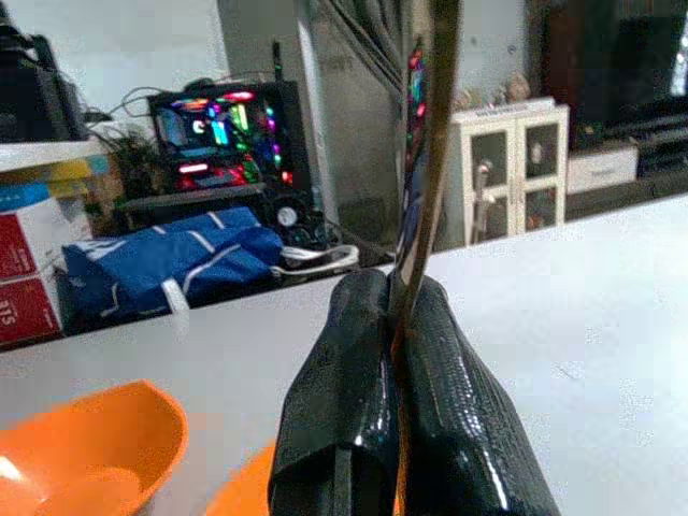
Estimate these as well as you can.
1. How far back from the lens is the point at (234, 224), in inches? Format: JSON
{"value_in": 33.7}
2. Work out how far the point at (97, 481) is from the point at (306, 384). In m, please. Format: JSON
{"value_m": 0.429}
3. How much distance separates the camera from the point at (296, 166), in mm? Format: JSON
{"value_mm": 1246}
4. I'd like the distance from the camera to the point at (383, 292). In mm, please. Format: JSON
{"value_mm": 83}
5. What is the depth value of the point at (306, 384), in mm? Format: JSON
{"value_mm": 65}
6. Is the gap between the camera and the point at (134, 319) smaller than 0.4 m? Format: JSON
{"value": false}
